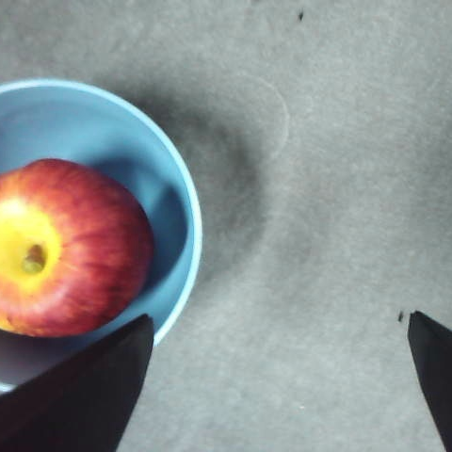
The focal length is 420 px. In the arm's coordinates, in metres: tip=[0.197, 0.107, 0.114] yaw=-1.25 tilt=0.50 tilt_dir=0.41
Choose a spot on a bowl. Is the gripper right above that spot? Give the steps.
Bowl: pixel (27, 120)
Spot straight below the gripper: (290, 305)
Gap right in the picture ~ -0.115 m
Gap up in the picture ~ 0.081 m
Picture right, in the arm's axes = (cos(yaw), sin(yaw)) = (cos(-1.25), sin(-1.25)) = (0.315, -0.949)
Picture up, in the arm's axes = (-sin(yaw), cos(yaw)) = (0.949, 0.315)
Move = gap right * picture right + gap up * picture up = -0.115 * (0.315, -0.949) + 0.081 * (0.949, 0.315) = (0.041, 0.135) m
Goal = tip + move = (0.197, 0.107) + (0.041, 0.135) = (0.238, 0.242) m
Distance to move = sqrt(0.041**2 + 0.135**2) = 0.141 m
Lined up (within 0.02 m)? 0.141 >= 0.02, so no
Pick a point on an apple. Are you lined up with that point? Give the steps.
Apple: pixel (63, 234)
Spot straight below the gripper: (290, 305)
Gap right in the picture ~ -0.079 m
Gap up in the picture ~ 0.028 m
Picture right, in the arm's axes = (cos(yaw), sin(yaw)) = (cos(-1.25), sin(-1.25)) = (0.315, -0.949)
Picture up, in the arm's axes = (-sin(yaw), cos(yaw)) = (0.949, 0.315)
Move = gap right * picture right + gap up * picture up = -0.079 * (0.315, -0.949) + 0.028 * (0.949, 0.315) = (0.002, 0.084) m
Goal = tip + move = (0.197, 0.107) + (0.002, 0.084) = (0.199, 0.191) m
Distance to move = sqrt(0.002**2 + 0.084**2) = 0.084 m
Lined up (within 0.02 m)? 0.084 >= 0.02, so no
